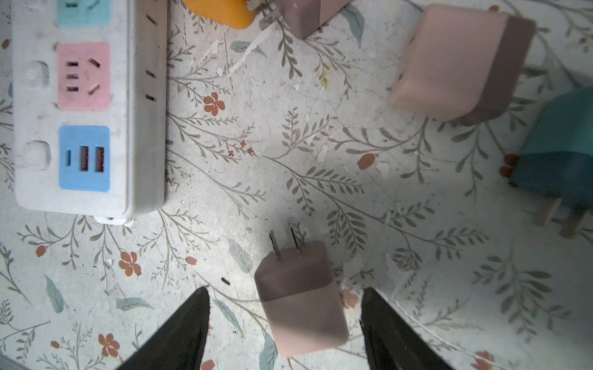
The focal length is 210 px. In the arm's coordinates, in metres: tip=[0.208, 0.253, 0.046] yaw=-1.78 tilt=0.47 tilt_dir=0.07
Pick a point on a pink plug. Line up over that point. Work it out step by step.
Pink plug: at (301, 301)
Where the gripper would land: (291, 285)
Error right in the picture ≈ 0.006 m
Error up in the picture ≈ -0.007 m
Picture right, in the arm's axes = (cos(yaw), sin(yaw)) = (cos(-1.78), sin(-1.78)) = (-0.208, -0.978)
Picture up, in the arm's axes = (-sin(yaw), cos(yaw)) = (0.978, -0.208)
Move = error right × picture right + error up × picture up = 0.006 × (-0.208, -0.978) + (-0.007) × (0.978, -0.208) = (-0.008, -0.004) m
New position = tip + move = (0.208, 0.253) + (-0.008, -0.004) = (0.200, 0.249) m
Length of the move = √((-0.008)² + (-0.004)²) = 0.009 m
Lined up before the move (within 0.02 m)? 0.009 < 0.02, so yes
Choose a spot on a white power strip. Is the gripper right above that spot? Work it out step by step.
White power strip: at (141, 128)
Where the gripper would land: (291, 285)
Error right in the picture ≈ -0.087 m
Error up in the picture ≈ 0.079 m
Picture right, in the arm's axes = (cos(yaw), sin(yaw)) = (cos(-1.78), sin(-1.78)) = (-0.208, -0.978)
Picture up, in the arm's axes = (-sin(yaw), cos(yaw)) = (0.978, -0.208)
Move = error right × picture right + error up × picture up = -0.087 × (-0.208, -0.978) + 0.079 × (0.978, -0.208) = (0.095, 0.069) m
New position = tip + move = (0.208, 0.253) + (0.095, 0.069) = (0.303, 0.322) m
Length of the move = √(0.095² + 0.069²) = 0.117 m
Lined up (within 0.02 m)? 0.117 ≥ 0.02, so no
